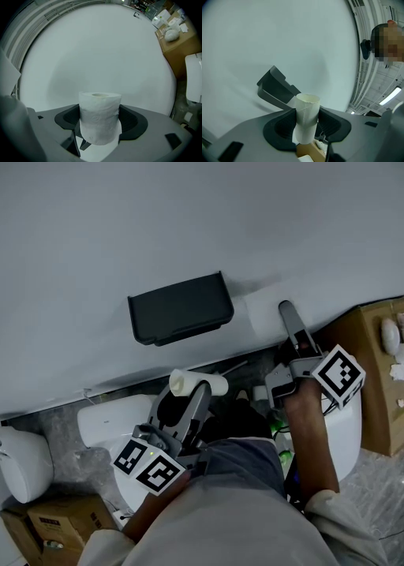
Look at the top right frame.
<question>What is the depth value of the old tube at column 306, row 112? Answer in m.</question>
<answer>0.076</answer>
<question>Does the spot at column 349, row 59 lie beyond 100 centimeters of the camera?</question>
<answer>No</answer>
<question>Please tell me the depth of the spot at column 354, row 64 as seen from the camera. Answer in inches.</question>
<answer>31.6</answer>
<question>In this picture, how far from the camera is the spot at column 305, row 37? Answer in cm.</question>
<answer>21.5</answer>
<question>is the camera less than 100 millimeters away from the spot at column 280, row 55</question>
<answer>No</answer>
